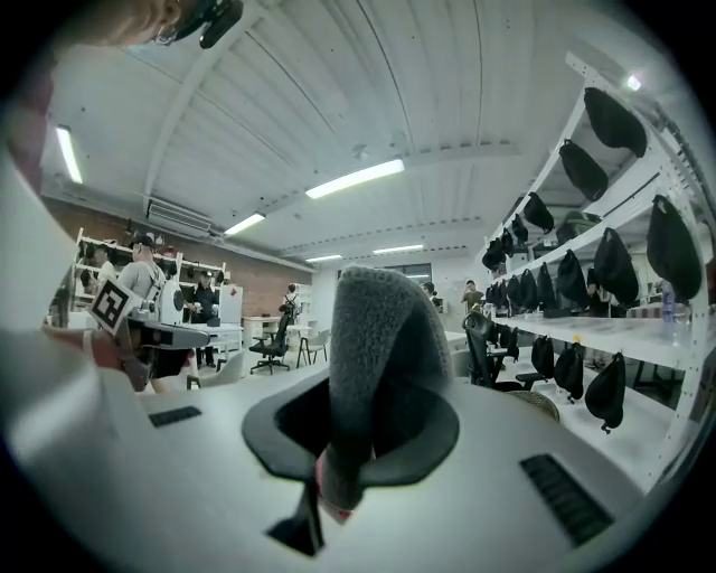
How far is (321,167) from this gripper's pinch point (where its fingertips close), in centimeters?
240.4

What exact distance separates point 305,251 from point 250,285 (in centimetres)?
192.2

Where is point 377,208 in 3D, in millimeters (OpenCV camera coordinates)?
(375, -1299, 2917)

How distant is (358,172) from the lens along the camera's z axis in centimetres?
157.8

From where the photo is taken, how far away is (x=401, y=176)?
2066mm

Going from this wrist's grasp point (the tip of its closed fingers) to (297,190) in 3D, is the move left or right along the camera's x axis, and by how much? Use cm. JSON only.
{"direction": "left", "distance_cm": 92.5}

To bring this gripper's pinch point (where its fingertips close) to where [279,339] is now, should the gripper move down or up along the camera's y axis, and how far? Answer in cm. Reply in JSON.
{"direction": "down", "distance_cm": 91.8}

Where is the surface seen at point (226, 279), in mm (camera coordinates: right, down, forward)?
(-3199, -19, 3536)

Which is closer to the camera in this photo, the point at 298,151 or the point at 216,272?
the point at 298,151

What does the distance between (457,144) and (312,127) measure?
1.576 metres

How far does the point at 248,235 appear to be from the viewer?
3.897 meters

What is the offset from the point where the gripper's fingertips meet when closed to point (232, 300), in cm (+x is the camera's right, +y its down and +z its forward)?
(-293.0, 42.9, 332.0)

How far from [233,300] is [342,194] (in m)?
3.407

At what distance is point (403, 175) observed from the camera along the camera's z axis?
2045 mm

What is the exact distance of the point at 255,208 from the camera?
275.5 centimetres

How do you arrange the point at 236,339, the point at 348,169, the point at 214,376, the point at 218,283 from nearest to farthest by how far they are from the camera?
the point at 214,376 → the point at 348,169 → the point at 236,339 → the point at 218,283

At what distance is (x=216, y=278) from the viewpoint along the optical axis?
3.081m

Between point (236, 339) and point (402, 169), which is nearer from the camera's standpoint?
point (402, 169)

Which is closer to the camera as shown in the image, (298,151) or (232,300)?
(298,151)

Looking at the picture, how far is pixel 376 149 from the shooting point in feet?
5.374

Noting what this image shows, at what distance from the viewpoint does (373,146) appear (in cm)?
159.4

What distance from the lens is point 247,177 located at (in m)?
1.943

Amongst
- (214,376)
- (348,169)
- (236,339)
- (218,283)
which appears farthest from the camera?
(218,283)

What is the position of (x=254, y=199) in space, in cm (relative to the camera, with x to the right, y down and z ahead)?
(-176.8, -138.7, 249.0)

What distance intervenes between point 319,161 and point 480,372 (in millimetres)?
2670

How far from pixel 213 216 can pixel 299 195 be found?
2197mm

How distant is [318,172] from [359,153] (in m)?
0.950
